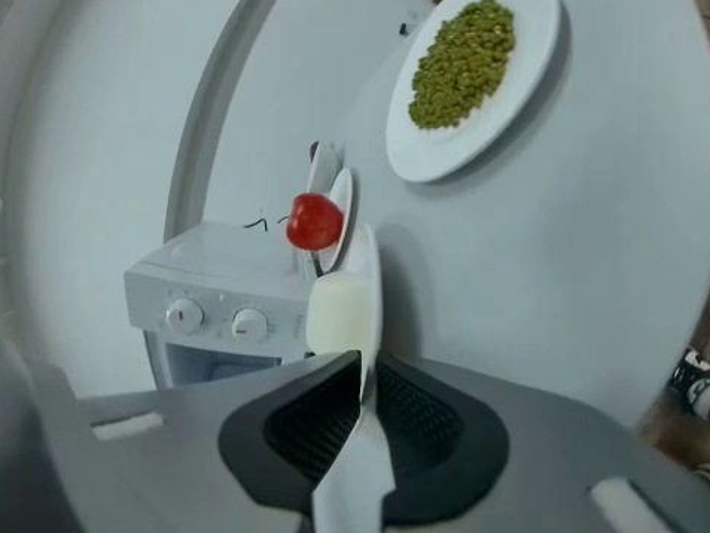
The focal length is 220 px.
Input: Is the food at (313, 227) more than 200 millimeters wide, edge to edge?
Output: no
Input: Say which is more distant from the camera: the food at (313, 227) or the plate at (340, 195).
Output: the plate
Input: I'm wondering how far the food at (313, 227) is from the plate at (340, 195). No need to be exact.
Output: 3 inches
